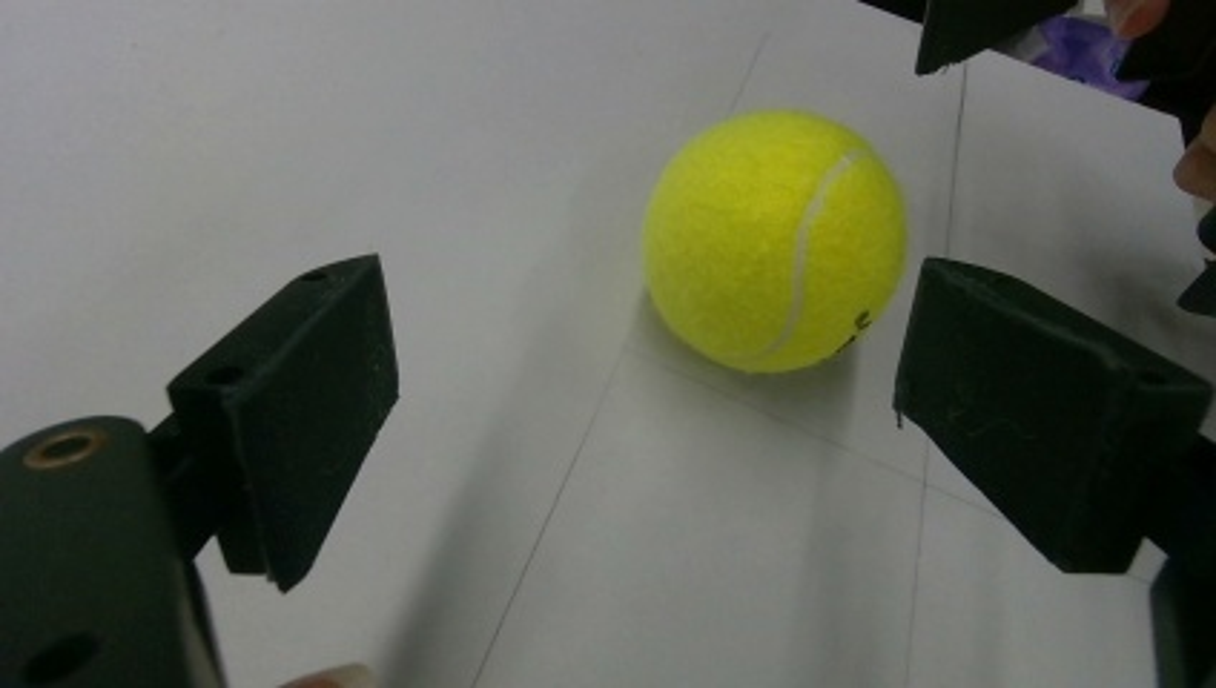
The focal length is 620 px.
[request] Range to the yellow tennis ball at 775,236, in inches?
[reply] Roughly 5.2 inches from the viewpoint.
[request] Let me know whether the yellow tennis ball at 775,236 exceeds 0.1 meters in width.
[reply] Nope.
